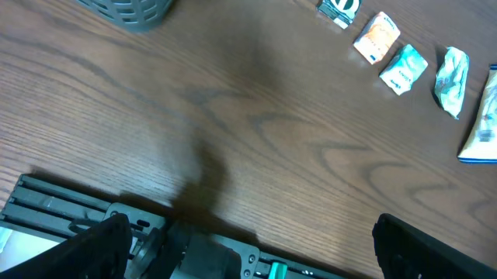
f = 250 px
Question: To keep a napkin apart from the teal pack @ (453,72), which side of the photo, left or right, should it be placed on?
Answer: left

Question: Would the test x < width / 2 evaluate to true for the teal pack?
Answer: no

